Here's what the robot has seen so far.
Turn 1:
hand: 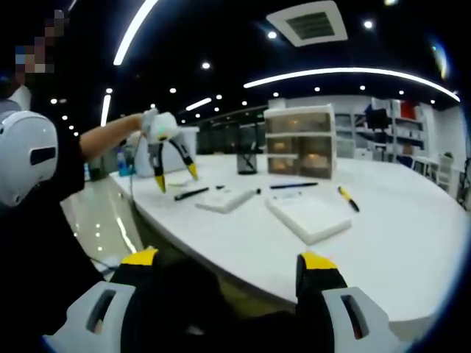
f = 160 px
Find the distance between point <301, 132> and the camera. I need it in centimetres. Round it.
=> 42 centimetres or so.
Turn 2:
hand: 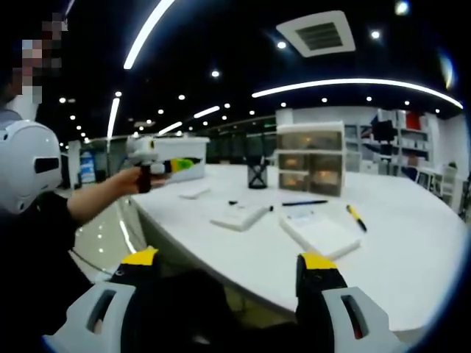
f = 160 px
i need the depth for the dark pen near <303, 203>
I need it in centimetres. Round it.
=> It's about 39 centimetres away.
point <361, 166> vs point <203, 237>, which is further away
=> The farther one is point <361, 166>.
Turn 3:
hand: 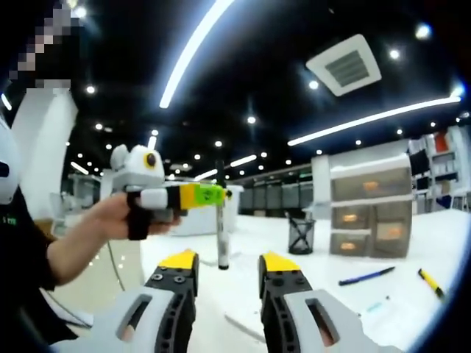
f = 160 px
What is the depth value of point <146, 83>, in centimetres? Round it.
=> 197 centimetres from the camera.
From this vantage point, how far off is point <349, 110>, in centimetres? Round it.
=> Its depth is about 243 centimetres.
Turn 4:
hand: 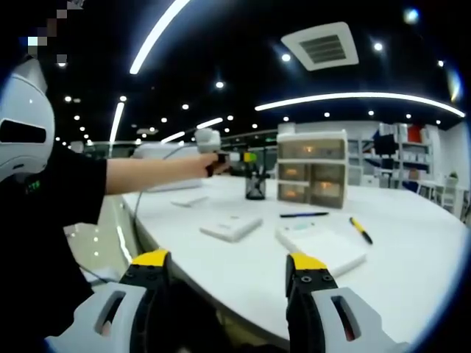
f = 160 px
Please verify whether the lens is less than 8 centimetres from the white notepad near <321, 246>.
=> No.
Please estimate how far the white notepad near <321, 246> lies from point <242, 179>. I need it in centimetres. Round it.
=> Estimated: 117 centimetres.
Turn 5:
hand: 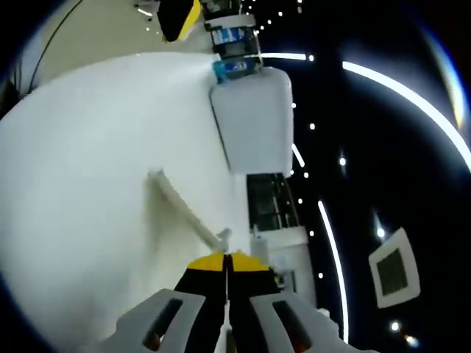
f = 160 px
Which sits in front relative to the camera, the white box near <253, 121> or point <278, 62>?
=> It looks like the white box near <253, 121> is nearer.
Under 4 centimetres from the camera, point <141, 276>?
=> No.
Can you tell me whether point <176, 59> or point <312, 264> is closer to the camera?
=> It looks like point <176, 59> is nearer.
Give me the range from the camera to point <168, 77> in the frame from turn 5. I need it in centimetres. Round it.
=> 18 centimetres.
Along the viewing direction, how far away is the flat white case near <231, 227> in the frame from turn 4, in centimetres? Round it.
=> I'd say 28 centimetres.
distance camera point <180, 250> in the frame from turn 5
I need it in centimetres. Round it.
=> 16 centimetres, roughly.
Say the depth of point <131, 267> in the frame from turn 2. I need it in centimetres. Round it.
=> I'd say 7 centimetres.
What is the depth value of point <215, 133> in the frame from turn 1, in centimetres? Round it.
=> Its depth is about 551 centimetres.
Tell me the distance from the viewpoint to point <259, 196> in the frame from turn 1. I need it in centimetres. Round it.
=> It's about 35 centimetres away.
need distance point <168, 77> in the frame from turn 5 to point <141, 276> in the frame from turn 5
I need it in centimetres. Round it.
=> Just about 25 centimetres.
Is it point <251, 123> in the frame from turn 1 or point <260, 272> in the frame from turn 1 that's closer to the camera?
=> Pretty sure it's point <260, 272> in the frame from turn 1.
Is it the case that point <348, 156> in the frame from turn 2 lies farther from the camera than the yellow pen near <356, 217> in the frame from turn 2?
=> Yes.
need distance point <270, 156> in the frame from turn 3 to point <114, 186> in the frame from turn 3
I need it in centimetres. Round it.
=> Close to 573 centimetres.
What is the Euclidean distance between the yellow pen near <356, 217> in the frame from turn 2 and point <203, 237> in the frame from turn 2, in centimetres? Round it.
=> Around 32 centimetres.
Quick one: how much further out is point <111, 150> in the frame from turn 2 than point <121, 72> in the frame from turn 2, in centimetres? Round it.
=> Roughly 299 centimetres.
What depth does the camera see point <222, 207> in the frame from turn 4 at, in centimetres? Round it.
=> 46 centimetres, roughly.
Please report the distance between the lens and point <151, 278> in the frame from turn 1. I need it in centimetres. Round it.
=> Point <151, 278> in the frame from turn 1 sits about 7 centimetres away.
